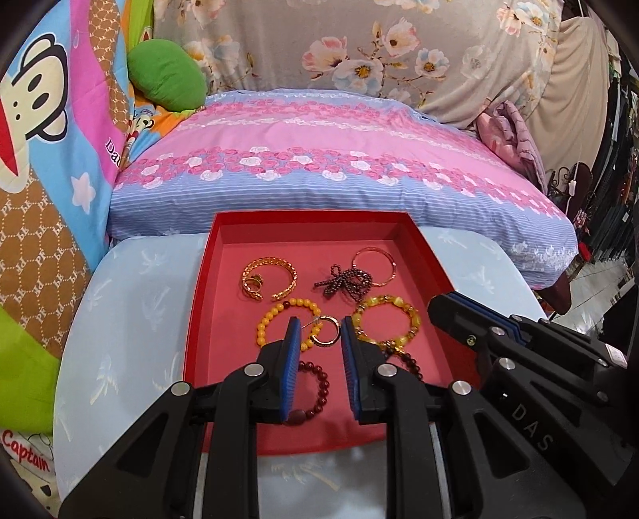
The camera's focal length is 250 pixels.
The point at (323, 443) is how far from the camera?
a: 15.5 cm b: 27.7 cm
a

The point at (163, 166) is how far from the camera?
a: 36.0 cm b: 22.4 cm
a

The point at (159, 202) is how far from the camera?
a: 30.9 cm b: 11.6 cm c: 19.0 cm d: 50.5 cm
a

